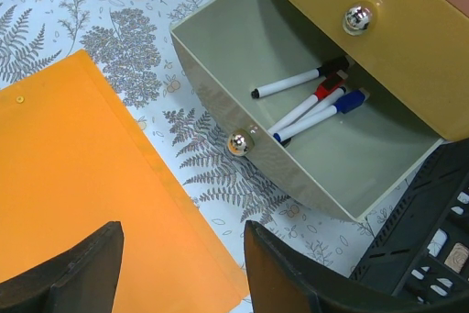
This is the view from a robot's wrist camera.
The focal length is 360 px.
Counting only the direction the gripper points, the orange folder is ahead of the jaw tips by 17 centimeters.
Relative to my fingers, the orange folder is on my left.
